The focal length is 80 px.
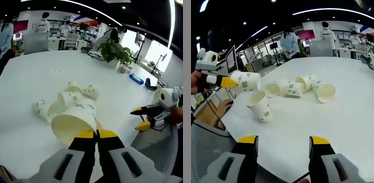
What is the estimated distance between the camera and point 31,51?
96.5cm

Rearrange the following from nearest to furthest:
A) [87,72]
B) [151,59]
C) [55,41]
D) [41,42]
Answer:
[87,72]
[41,42]
[55,41]
[151,59]

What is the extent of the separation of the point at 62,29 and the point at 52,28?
104.3 cm

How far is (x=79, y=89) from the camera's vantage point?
13.37 inches

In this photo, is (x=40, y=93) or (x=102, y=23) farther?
(x=102, y=23)

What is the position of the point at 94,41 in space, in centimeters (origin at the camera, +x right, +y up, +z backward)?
(17.1, 365.7, -504.3)

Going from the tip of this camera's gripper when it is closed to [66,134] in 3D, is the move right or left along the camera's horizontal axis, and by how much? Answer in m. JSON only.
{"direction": "left", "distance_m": 0.043}

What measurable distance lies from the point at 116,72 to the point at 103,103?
520mm

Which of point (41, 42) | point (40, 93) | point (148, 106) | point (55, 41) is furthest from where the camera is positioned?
point (55, 41)

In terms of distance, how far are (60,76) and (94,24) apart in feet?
20.443

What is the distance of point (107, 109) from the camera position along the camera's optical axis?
1.223ft

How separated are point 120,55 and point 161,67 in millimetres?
5331

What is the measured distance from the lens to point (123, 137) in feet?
0.889

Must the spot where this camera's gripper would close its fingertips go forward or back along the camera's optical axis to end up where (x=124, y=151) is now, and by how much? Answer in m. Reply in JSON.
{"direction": "back", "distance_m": 0.075}

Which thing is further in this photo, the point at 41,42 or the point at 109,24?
the point at 109,24

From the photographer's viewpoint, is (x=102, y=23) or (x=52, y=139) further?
(x=102, y=23)

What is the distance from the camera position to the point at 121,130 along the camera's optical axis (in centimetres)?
29.4

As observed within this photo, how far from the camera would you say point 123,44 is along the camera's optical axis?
484.1 cm

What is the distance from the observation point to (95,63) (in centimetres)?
84.4

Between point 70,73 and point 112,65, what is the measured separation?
1.697ft

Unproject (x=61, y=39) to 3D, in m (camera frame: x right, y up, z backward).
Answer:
(-1.076, 1.806, -2.251)

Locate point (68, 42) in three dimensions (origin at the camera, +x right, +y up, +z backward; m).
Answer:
(-0.833, 1.756, -2.446)

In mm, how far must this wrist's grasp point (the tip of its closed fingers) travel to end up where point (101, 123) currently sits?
199

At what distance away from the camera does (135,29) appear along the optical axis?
386.9cm

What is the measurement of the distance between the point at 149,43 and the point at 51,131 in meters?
6.432

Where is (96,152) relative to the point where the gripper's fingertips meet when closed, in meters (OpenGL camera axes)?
(0.010, -0.146, -0.084)

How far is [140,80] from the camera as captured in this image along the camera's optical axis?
73.7cm
